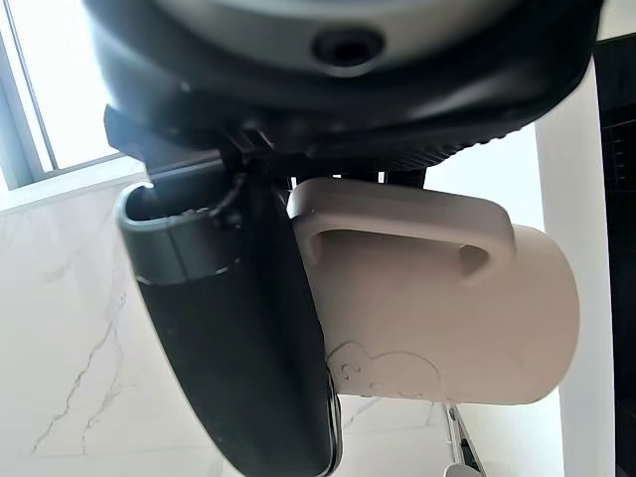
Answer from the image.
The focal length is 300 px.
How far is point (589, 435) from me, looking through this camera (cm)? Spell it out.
Twenty-three centimetres.
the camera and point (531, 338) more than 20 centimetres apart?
No.
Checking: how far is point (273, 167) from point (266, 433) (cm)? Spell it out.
Seven centimetres.
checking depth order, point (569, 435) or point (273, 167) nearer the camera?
Point (273, 167).
